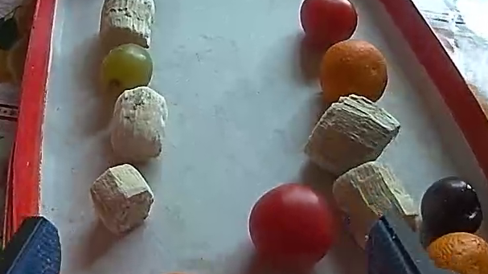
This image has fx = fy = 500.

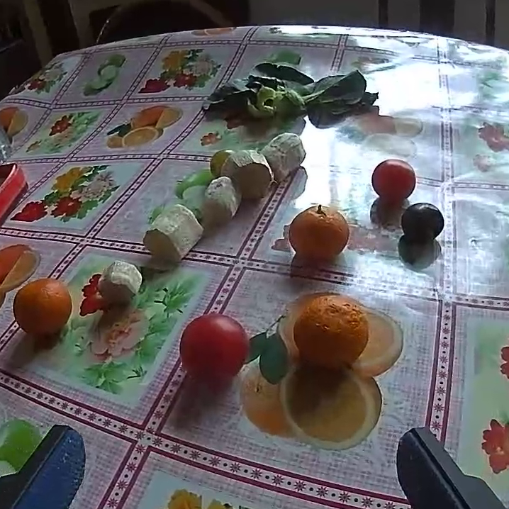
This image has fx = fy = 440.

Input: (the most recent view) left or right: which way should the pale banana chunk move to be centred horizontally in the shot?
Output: right
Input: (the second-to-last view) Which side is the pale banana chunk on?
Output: right
